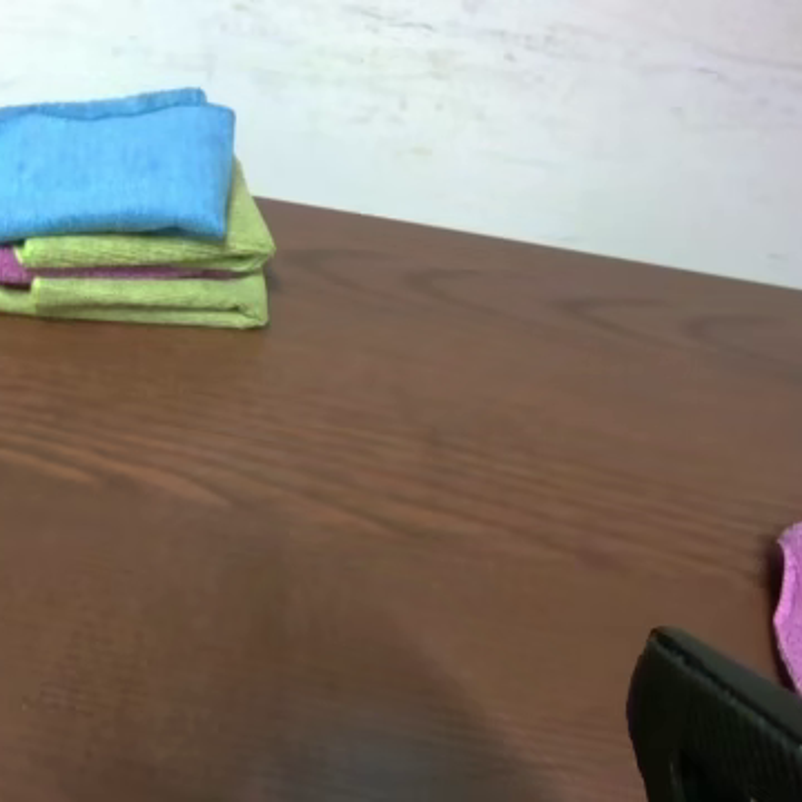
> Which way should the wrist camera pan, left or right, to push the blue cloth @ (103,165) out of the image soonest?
Right.
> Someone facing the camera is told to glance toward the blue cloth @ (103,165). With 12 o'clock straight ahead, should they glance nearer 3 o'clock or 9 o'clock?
3 o'clock.
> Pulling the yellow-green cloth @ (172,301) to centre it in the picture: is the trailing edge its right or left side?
Left.
